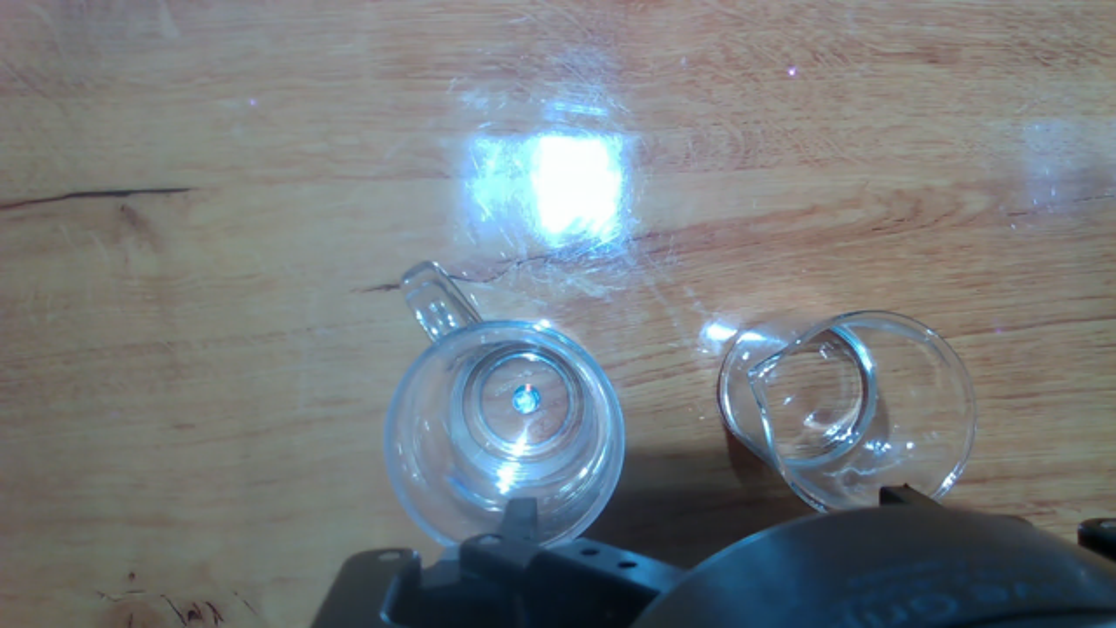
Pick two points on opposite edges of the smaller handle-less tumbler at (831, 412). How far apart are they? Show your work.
Physical size ≈ 13.2 cm
Edge pixels: (726, 421), (974, 400)
Size in pixels = √((974 - 726)² + (421 - 400)²) = 249 px
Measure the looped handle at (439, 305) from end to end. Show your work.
Physical size ≈ 4.1 cm
Edge pixels: (411, 268), (456, 328)
Size in pixels = √((456 - 411)² + (328 - 268)²) = 75 px
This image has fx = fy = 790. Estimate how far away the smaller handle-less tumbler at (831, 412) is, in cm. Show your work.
Depth = focal length × physical size / size in pixels = 790 × 13.2 / 249 = 41.9 cm
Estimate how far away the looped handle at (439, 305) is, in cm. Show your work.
Depth = focal length × physical size / size in pixels = 790 × 4.1 / 75 = 43.2 cm
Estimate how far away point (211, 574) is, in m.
0.43
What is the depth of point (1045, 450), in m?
0.43
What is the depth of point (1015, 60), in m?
0.42
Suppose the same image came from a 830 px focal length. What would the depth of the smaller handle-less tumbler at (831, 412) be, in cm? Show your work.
Depth = focal length × physical size / size in pixels = 830 × 13.2 / 249 = 44.0 cm
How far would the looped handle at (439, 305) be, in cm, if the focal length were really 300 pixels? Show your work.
Depth = focal length × physical size / size in pixels = 300 × 4.1 / 75 = 16.4 cm
